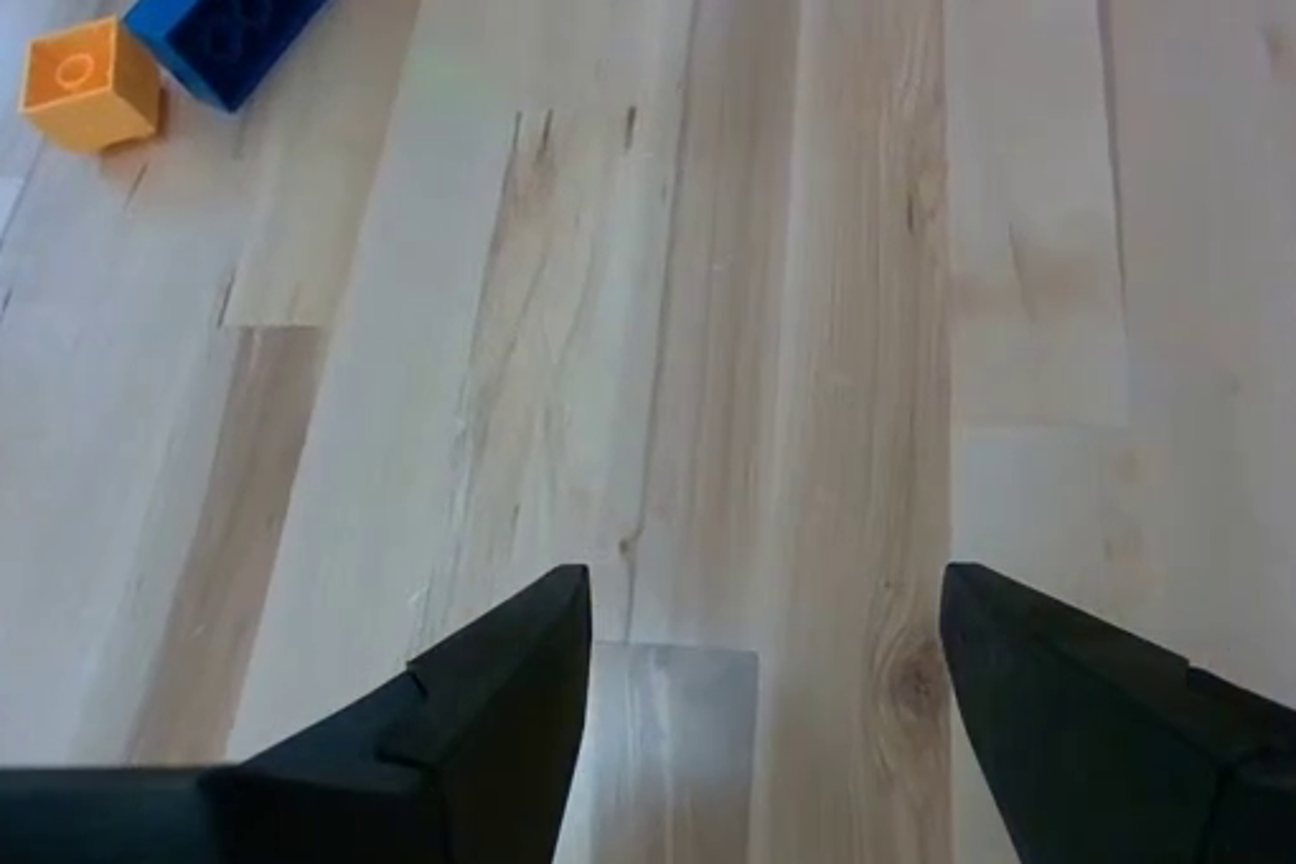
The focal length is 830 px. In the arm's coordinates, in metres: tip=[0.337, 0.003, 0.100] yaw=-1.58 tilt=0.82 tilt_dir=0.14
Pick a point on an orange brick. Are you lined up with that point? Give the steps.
Orange brick: pixel (90, 90)
Where the gripper would land if it went straight down: (795, 715)
Gap right in the image ~ -0.210 m
Gap up in the image ~ 0.191 m
Image right, in the arm's axes = (cos(yaw), sin(yaw)) = (cos(-1.58), sin(-1.58)) = (-0.009, -1.000)
Image up, in the arm's axes = (-sin(yaw), cos(yaw)) = (1.000, -0.009)
Move = gap right * image right + gap up * image up = -0.210 * (-0.009, -1.000) + 0.191 * (1.000, -0.009) = (0.193, 0.208) m
Target = tip + move = (0.337, 0.003) + (0.193, 0.208) = (0.530, 0.211) m
Distance to move = sqrt(0.193**2 + 0.208**2) = 0.284 m
Lined up (within 0.02 m)? 0.284 >= 0.02, so no
